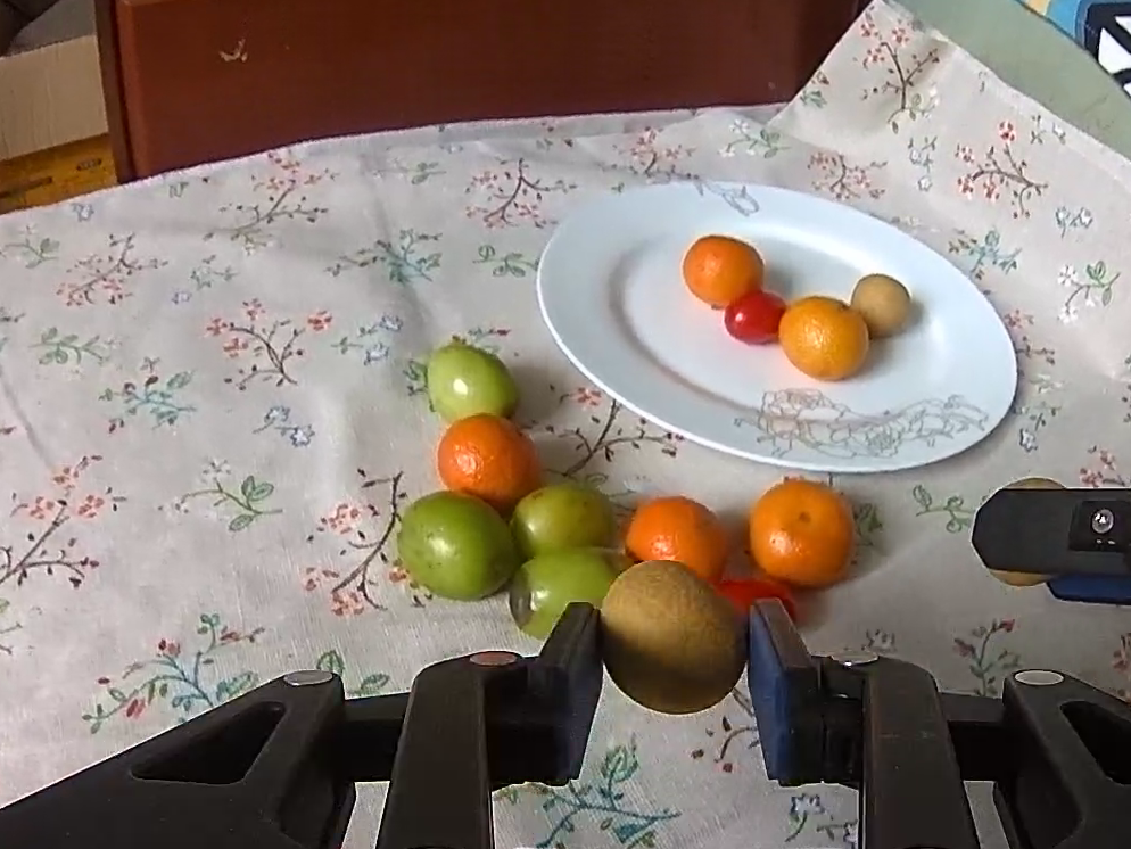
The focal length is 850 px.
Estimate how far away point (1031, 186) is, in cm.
41.5
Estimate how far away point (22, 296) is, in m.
0.300
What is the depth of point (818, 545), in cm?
24.4
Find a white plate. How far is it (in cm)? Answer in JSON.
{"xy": [954, 418], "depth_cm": 31.3}
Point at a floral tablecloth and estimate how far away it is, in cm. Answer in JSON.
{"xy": [146, 429], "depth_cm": 25.9}
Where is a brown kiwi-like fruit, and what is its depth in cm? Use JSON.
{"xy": [675, 634], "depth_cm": 13.9}
